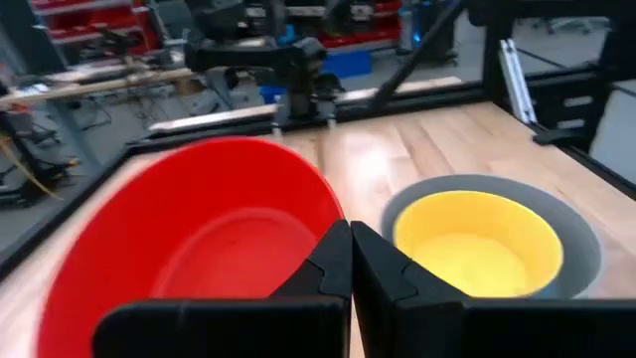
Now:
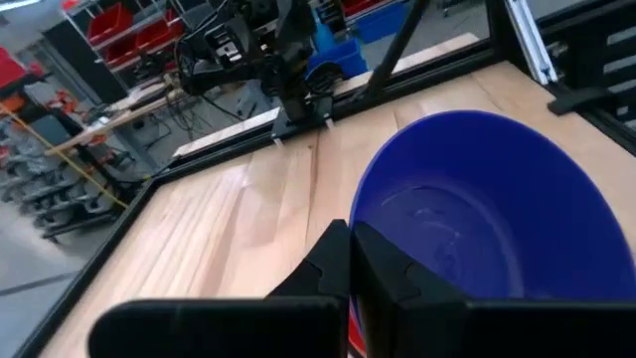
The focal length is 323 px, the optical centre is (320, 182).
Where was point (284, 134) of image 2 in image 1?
[286, 125]
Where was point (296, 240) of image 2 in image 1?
hidden
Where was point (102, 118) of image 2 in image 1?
[39, 86]
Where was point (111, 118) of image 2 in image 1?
[52, 88]
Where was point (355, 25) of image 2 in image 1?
hidden
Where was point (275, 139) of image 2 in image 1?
[275, 128]
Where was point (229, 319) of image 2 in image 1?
on the gripper
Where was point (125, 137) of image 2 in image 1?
[60, 113]
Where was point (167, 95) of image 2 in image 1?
[128, 78]
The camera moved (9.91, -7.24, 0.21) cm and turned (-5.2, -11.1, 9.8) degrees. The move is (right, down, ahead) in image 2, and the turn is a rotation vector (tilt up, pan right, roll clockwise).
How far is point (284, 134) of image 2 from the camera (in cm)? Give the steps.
In image 1: (286, 125)
Lens distortion: small
Corrected for the turn = (286, 125) rotated by (5.2, 11.1, -9.8) degrees = (337, 96)
Shift in x = 337 - 284 = 53 px
Pixels from centre = 337 - 320 = 17 px
Depth = (focal length * move right - pixels from centre * move ahead) / shift = (323 * 9.91 - 17 * 0.21) / 53 = (3200.93 - 3.57) / 53 = 3197.36 / 53 = 60.3 cm
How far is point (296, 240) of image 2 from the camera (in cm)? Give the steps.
In image 1: hidden, so can't triangulate
Depth by eye ~ 40.1 cm
